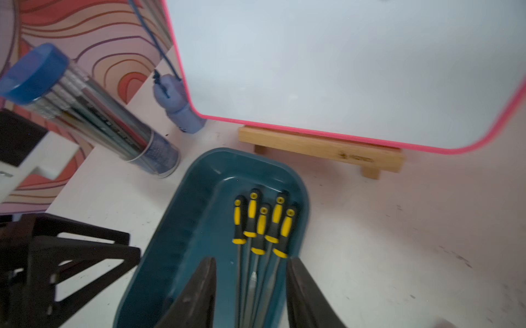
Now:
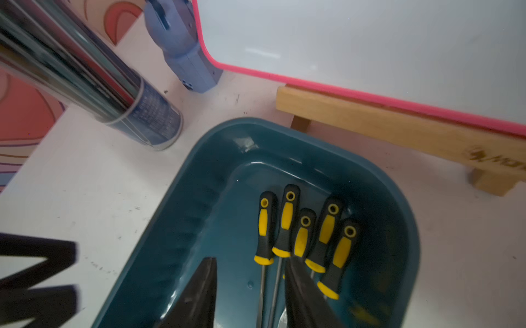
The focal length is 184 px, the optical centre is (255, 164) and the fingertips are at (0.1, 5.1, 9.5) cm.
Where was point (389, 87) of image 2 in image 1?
[298, 122]
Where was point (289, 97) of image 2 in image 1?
[245, 133]
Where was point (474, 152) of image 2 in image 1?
[341, 154]
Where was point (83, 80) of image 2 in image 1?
[118, 135]
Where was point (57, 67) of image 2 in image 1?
[105, 130]
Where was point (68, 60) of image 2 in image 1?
[111, 125]
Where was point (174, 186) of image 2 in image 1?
[173, 201]
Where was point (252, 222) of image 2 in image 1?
[230, 217]
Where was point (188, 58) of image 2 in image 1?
[182, 113]
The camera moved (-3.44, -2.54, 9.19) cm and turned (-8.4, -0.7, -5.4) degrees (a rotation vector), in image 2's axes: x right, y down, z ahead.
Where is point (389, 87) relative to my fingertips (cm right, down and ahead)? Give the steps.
Match in image 1: (298, 122)
Lens distortion: small
Without the rotation = (298, 122) rotated by (8.4, 0.7, 5.4) degrees = (308, 97)
Parallax in x = 308 - 389 = -81 px
Pixels from centre = 308 - 255 = 53 px
Depth = (focal length · move right - pixels from centre · move ahead) / parallax = (184 · (-3.44) - 53 · 9.19) / (-81) = (-632.96 - 487.07) / (-81) = -1120.03 / (-81) = 13.8 cm
Right of the camera ≈ 10.1 cm
Down from the camera ≈ -5.4 cm
From the fingertips = (right, down, depth) - fingertips = (10.1, -5.4, 13.8) - (0.1, 5.1, 9.5) = (10.0, -10.5, 4.3) cm
Between the fingers? no
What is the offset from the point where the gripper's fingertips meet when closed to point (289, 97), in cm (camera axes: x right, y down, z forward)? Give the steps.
Match in image 1: (245, 133)
Lens distortion: small
Without the rotation = (245, 133) rotated by (8.4, 0.7, 5.4) degrees = (251, 104)
Parallax in x = 251 - 289 = -38 px
Pixels from centre = 251 - 255 = -4 px
Depth = (focal length · move right - pixels from centre · move ahead) / parallax = (184 · (-3.44) - (-4) · 9.19) / (-38) = (-632.96 - (-36.76)) / (-38) = -596.2 / (-38) = 15.7 cm
Right of the camera ≈ 2.9 cm
Down from the camera ≈ -5.3 cm
From the fingertips = (right, down, depth) - fingertips = (2.9, -5.3, 15.7) - (0.1, 5.1, 9.5) = (2.8, -10.4, 6.2) cm
Between the fingers? no
